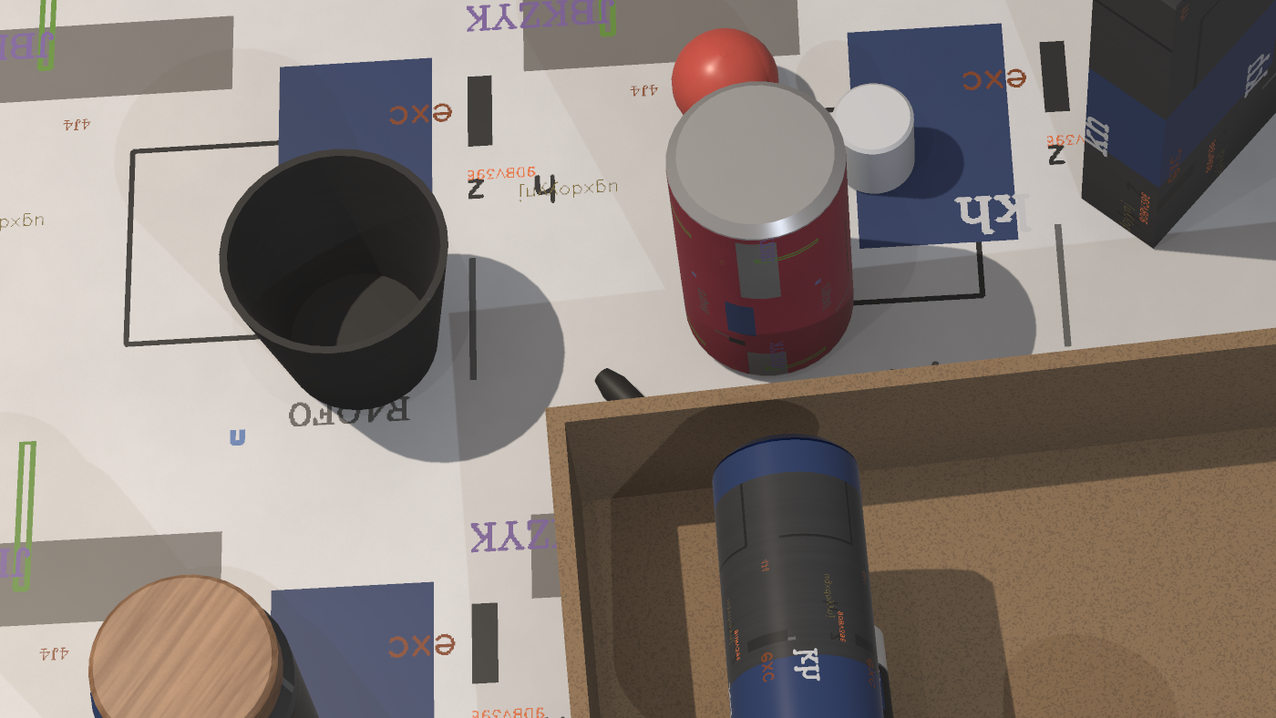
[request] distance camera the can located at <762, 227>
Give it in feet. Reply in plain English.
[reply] That's 4.6 ft.
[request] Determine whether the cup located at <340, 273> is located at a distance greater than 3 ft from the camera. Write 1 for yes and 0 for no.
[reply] 1
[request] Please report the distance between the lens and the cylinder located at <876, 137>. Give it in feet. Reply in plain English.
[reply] Roughly 5.0 ft from the viewpoint.
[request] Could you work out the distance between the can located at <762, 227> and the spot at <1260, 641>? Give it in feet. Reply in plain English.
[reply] About 0.8 ft apart.
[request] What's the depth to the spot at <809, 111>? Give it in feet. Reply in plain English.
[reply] Around 4.7 ft.
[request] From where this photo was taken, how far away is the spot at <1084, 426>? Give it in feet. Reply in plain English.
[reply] Somewhere near 4.9 ft.
